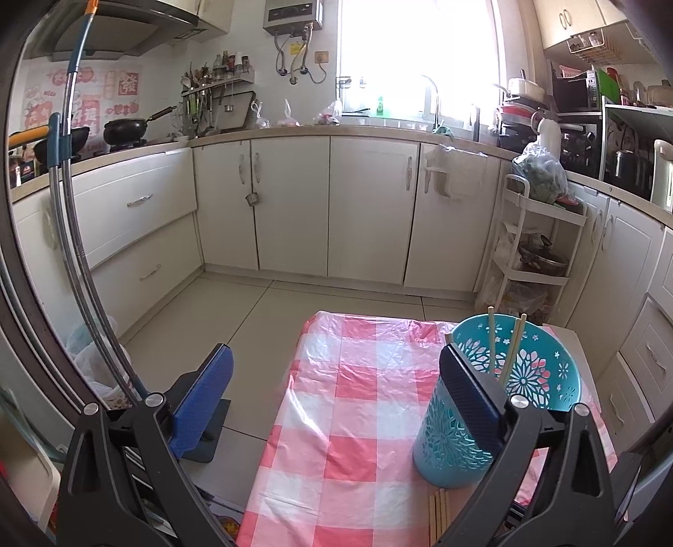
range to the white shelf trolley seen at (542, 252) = 32 inches
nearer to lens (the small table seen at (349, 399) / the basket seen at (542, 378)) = the basket
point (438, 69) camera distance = 46 inches
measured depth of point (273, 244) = 49 inches
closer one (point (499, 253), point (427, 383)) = point (427, 383)
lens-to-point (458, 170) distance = 32 inches
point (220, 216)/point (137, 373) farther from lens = point (220, 216)
